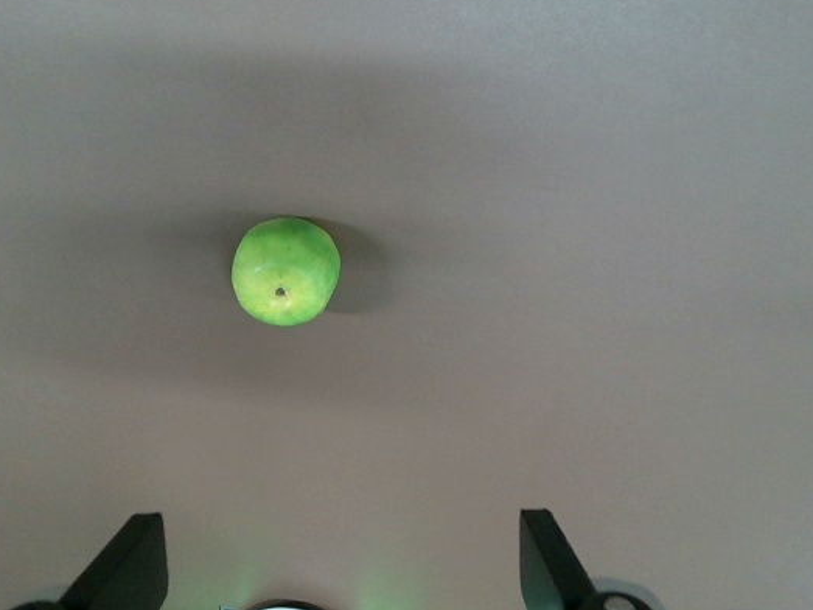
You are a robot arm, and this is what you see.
Left or right: where is the apple relative to the jaws?
left

Should the arm shift up or down, in the image from its camera, to be aimed at the apple?
up

